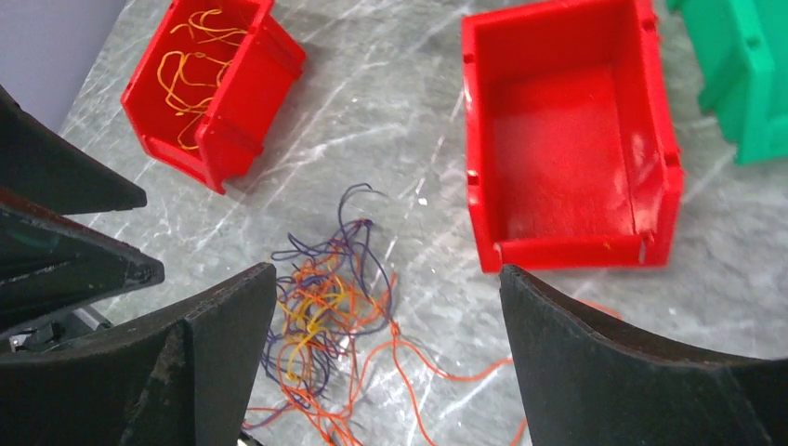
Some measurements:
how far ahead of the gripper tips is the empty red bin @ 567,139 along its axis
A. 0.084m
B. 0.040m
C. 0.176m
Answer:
C
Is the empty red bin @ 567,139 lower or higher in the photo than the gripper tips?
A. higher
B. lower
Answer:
A
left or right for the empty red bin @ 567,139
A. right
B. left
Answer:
A
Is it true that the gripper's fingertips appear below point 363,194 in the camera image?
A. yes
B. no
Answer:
A
